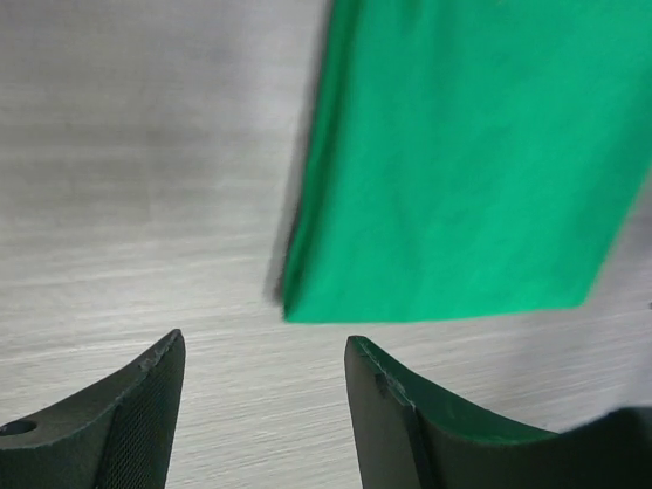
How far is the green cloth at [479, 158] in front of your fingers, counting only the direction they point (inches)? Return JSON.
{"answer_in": 3.6}
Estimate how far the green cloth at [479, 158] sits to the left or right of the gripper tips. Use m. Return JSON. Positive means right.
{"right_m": 0.094}
